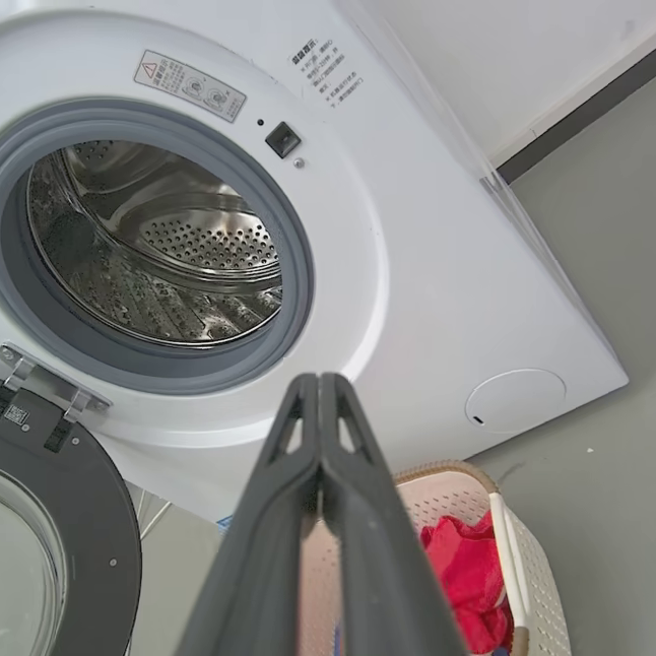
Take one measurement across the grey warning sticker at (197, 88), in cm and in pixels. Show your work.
Actual size ≈ 8.1 cm
Endpoints: (140, 64), (241, 108)
Size in pixels = √((241 - 140)² + (108 - 64)²) = 110 px
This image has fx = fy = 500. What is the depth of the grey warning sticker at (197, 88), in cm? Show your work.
Depth = focal length × actual size / size in pixels = 500 × 8.1 / 110 = 36.8 cm
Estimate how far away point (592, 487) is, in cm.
56.5
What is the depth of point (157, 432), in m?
0.675
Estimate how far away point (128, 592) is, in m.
0.608
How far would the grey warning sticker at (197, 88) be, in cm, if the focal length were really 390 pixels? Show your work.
Depth = focal length × actual size / size in pixels = 390 × 8.1 / 110 = 28.7 cm
